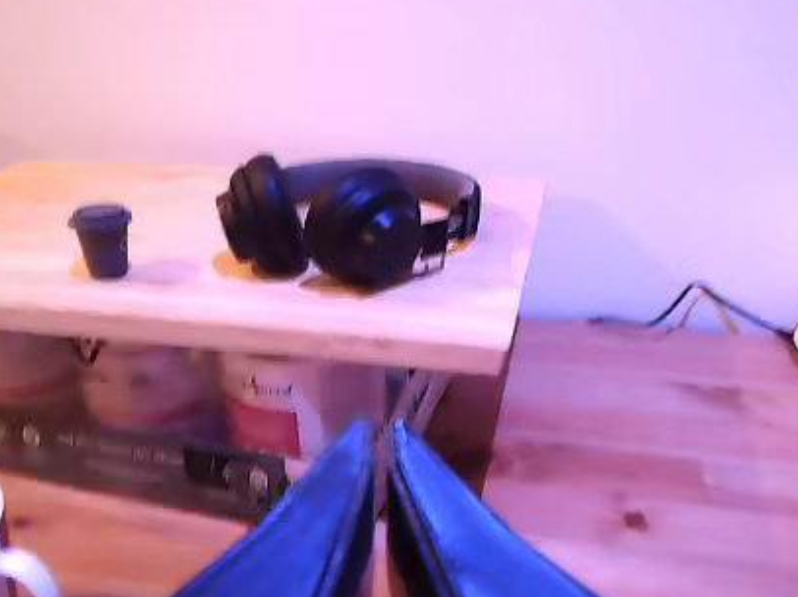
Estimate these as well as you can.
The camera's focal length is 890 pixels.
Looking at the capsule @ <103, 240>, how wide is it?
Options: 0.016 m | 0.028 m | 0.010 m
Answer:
0.028 m
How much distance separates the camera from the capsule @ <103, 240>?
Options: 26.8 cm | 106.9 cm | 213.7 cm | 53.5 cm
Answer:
53.5 cm
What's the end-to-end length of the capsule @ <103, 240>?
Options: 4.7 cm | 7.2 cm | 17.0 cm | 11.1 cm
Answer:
4.7 cm
